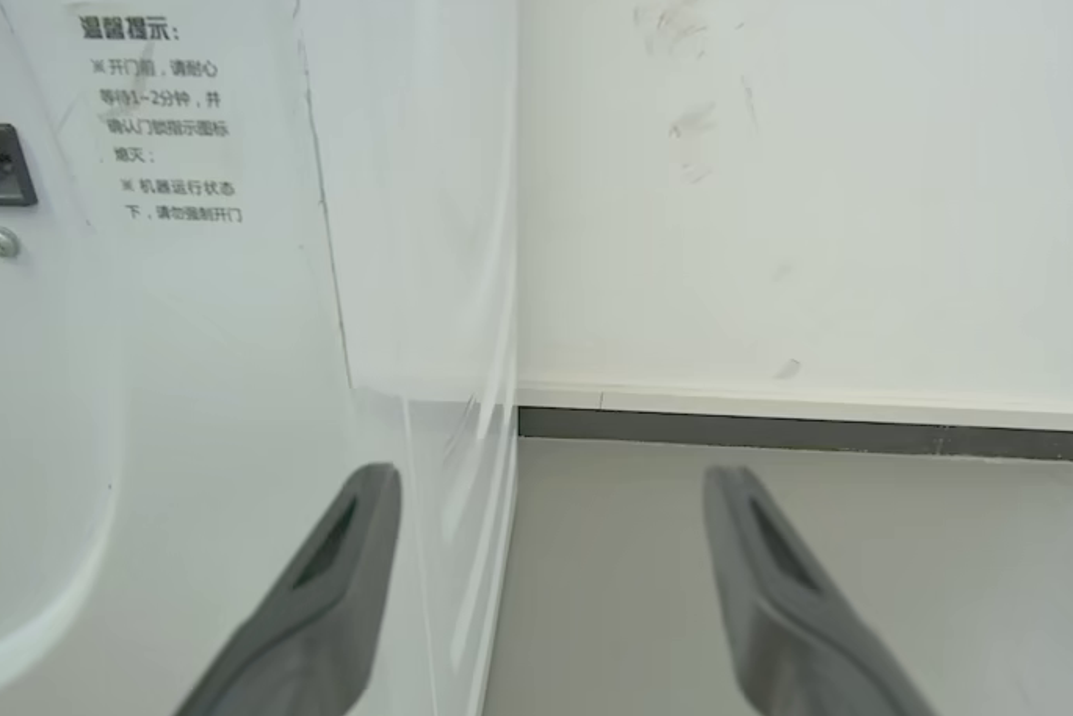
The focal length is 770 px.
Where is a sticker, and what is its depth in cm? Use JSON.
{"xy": [149, 77], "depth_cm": 17.6}
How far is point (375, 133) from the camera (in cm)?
21.4
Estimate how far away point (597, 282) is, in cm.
84.9
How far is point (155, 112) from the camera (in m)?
0.180
